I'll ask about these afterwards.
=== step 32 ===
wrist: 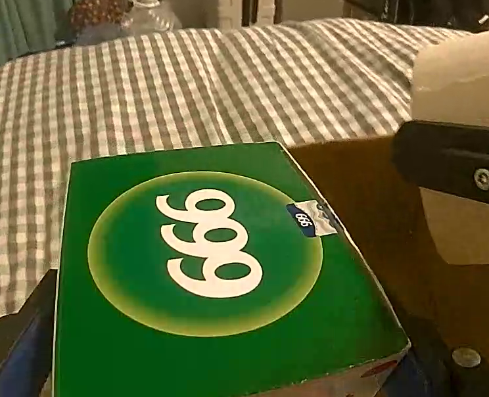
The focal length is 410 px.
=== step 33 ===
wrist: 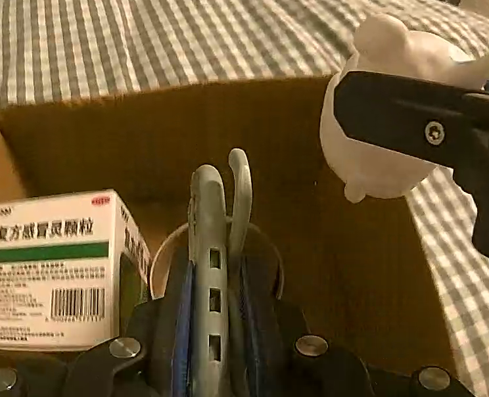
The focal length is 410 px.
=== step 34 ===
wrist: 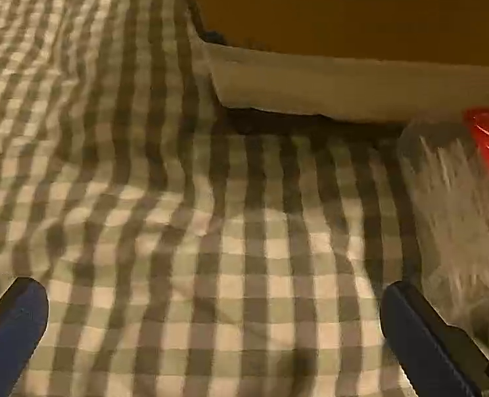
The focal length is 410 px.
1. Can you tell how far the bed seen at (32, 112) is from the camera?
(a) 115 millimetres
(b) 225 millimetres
b
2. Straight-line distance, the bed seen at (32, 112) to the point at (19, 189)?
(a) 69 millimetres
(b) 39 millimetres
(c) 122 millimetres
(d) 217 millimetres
a
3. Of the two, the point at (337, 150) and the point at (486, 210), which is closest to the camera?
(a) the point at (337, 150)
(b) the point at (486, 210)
b
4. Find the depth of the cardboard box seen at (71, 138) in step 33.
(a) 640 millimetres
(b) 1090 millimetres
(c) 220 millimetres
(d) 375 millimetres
c
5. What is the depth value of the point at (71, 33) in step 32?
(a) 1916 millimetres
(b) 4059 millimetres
a
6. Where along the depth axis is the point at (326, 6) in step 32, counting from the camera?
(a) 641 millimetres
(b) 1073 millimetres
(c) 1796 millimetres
c
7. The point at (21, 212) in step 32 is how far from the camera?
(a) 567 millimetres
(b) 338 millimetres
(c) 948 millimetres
b
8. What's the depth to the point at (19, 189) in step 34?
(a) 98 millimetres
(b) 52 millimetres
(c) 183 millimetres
c
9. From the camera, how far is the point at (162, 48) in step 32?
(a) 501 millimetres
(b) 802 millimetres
a
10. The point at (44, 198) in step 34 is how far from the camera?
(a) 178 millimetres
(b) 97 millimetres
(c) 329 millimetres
a
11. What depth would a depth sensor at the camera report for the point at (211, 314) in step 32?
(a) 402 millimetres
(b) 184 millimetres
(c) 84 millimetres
c
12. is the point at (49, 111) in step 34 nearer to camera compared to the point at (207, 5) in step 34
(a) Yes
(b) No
b
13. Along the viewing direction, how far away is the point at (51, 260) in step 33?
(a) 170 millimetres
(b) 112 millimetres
a
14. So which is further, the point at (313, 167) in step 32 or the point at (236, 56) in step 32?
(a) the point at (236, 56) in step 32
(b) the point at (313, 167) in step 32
a
